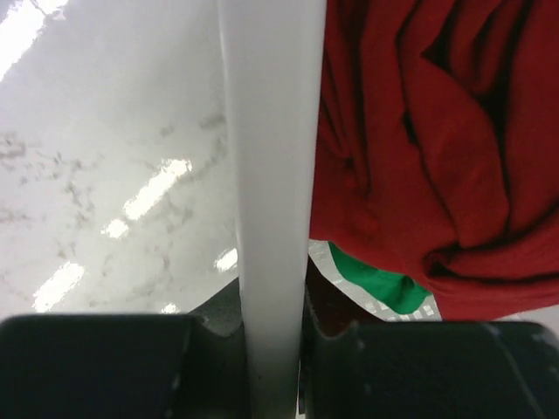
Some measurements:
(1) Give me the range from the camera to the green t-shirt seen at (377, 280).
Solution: 18.6 cm
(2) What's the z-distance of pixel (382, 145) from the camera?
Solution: 12.9 cm
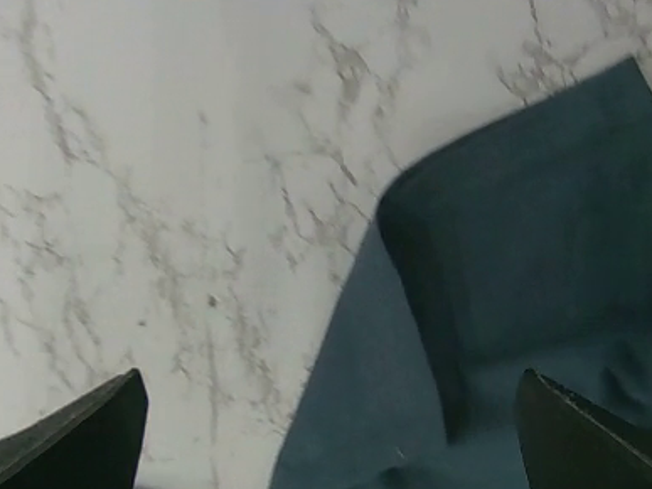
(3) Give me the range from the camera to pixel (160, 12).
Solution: 31.9 cm
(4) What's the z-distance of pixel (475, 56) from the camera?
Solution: 26.0 cm
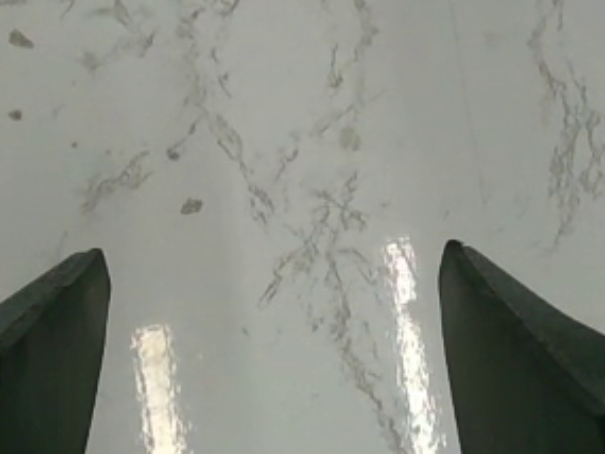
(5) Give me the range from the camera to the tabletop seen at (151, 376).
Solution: 36.1 cm
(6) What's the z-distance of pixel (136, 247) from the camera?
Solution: 36.5 cm
